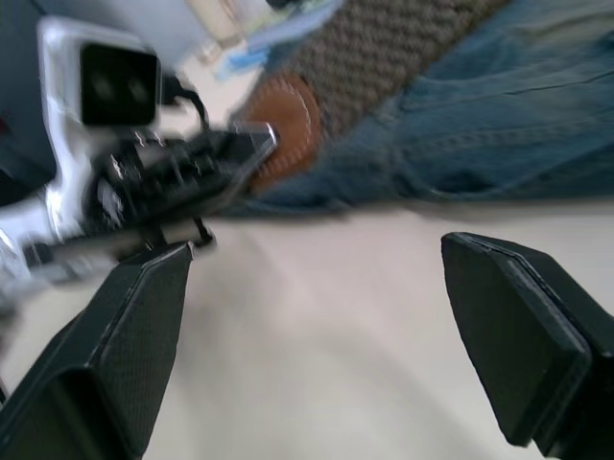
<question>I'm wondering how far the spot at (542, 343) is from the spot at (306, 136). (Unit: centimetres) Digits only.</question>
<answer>8.6</answer>
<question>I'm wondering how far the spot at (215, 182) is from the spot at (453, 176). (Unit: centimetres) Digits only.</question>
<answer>16.1</answer>
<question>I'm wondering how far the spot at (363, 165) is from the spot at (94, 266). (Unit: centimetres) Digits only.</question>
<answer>19.0</answer>
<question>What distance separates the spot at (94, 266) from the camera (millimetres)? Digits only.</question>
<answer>217</answer>
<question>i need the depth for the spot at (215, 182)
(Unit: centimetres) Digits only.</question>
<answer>13.2</answer>
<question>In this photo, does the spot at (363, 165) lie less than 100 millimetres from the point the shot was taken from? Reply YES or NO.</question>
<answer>NO</answer>
